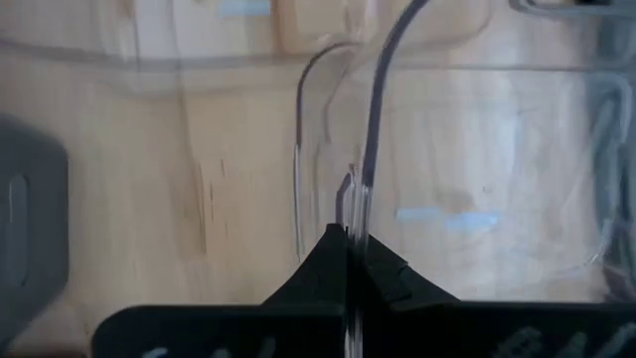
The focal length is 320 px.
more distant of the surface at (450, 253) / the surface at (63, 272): The surface at (450, 253).
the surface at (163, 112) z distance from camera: 24.0 centimeters.
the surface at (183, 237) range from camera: 24.3 centimeters.
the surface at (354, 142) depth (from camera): 27.5 centimeters.
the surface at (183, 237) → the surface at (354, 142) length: 15.6 centimeters.
